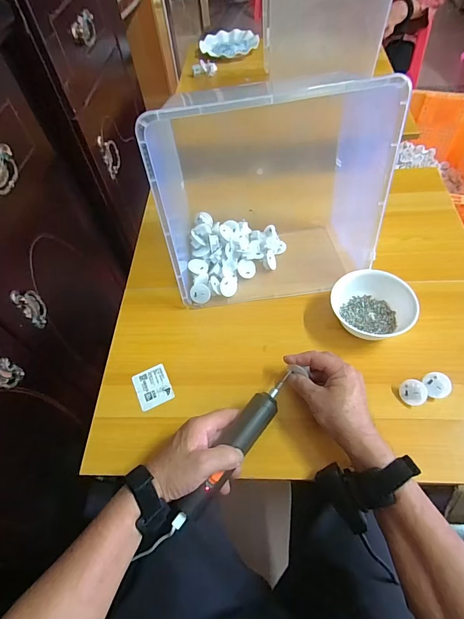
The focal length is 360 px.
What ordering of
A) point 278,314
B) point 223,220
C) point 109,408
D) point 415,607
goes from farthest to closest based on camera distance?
1. point 223,220
2. point 278,314
3. point 109,408
4. point 415,607

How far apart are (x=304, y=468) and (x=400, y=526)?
0.123 metres

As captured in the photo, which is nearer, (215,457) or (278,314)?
(215,457)

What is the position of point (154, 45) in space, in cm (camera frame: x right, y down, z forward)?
(-30.2, -102.7, 139.8)

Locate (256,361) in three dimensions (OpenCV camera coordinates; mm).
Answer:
(36, 77, 529)

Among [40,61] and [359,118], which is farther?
[40,61]

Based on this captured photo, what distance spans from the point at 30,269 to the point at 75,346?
7.01 inches

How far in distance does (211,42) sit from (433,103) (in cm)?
73.9

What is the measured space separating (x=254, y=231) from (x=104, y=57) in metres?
0.454

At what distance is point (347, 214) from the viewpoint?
0.579 metres

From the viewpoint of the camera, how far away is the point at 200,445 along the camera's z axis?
0.410 meters

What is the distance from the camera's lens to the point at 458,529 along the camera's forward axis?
2.757 ft

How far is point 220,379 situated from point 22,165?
0.423 m

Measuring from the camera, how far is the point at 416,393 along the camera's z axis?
47.2cm

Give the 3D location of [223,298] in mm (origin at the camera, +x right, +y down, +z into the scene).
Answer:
(-14, -18, 591)

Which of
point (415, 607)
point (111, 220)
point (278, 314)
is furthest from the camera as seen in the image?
point (111, 220)

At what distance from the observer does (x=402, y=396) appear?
48.0 centimetres

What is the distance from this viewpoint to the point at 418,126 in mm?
1250

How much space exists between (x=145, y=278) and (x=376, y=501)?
0.470 metres

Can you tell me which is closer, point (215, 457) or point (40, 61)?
point (215, 457)

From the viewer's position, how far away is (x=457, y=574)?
1.038 feet

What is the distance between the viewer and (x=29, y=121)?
1.769 ft

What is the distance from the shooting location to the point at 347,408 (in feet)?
1.353
